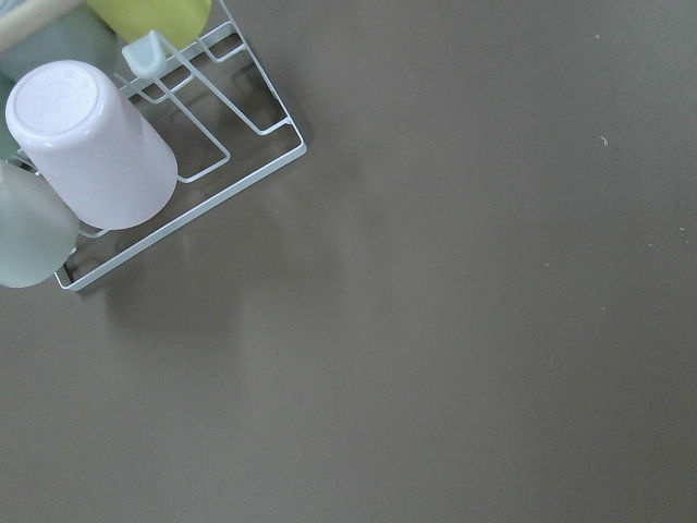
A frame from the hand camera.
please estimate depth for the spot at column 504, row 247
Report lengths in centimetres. 38.1 centimetres
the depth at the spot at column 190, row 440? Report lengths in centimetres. 38.7 centimetres
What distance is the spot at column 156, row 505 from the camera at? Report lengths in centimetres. 38.3 centimetres
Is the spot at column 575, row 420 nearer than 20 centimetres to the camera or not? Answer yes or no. no
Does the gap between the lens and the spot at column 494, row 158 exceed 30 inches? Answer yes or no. no
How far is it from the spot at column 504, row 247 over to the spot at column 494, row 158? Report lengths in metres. 0.071 metres
